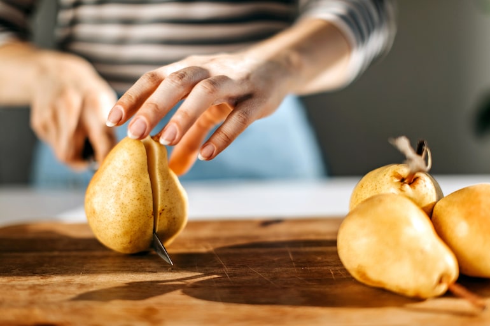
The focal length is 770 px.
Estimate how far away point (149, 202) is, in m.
0.560
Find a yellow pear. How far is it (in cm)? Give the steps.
Location: (135, 197)
Edges: (129, 252), (142, 140)
Size in the image = sqrt((142 - 129)^2 + (252 - 140)^2) = 113 px
True size: about 8.3 cm
Depth = focal length * true size / size in the image = 770 * 8.3 / 113 = 56.6 cm
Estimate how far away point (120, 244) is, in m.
0.574
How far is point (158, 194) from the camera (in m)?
0.564
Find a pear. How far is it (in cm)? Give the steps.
Location: (395, 248)
Edges: (345, 216), (452, 283)
Size in the image = sqrt((452 - 345)^2 + (283 - 216)^2) = 126 px
True size: about 8.1 cm
Depth = focal length * true size / size in the image = 770 * 8.1 / 126 = 49.5 cm
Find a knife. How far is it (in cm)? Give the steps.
Location: (161, 249)
Edges: (153, 230), (172, 265)
Size in the image = sqrt((172 - 153)^2 + (265 - 230)^2) = 40 px
True size: about 3.0 cm
Depth = focal length * true size / size in the image = 770 * 3.0 / 40 = 57.8 cm
